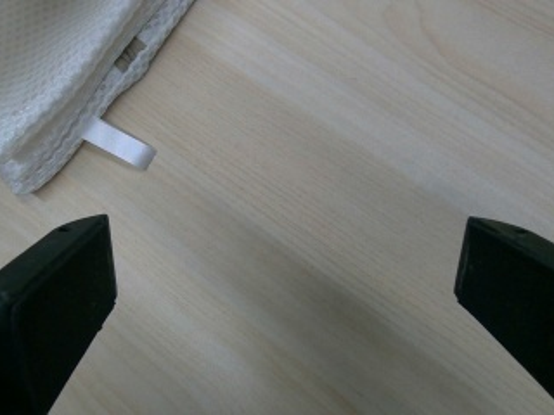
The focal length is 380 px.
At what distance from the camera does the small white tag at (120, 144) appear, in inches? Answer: about 6.2 inches
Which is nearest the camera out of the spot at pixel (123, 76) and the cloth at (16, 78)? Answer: the cloth at (16, 78)
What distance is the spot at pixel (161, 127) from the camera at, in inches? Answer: about 6.3 inches
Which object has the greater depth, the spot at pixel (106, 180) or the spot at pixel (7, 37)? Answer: the spot at pixel (106, 180)
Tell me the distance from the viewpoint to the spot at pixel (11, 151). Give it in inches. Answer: about 5.4 inches
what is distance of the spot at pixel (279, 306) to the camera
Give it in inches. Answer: about 5.7 inches
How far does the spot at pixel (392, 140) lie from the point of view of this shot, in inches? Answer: about 6.0 inches
